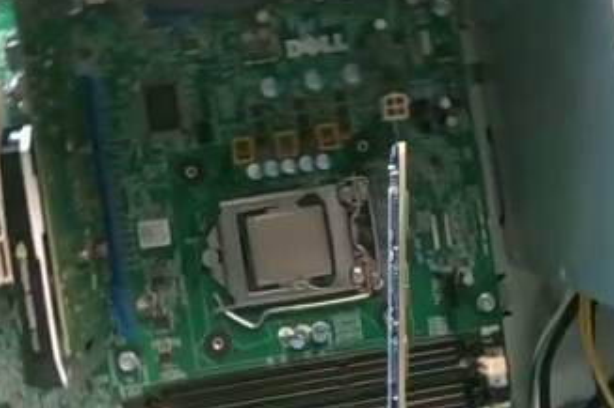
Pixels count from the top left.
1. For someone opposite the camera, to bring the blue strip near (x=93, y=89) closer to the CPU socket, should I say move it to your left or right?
Left.
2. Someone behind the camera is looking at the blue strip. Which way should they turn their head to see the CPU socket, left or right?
Right.
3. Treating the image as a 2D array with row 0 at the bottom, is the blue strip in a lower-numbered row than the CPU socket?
No.
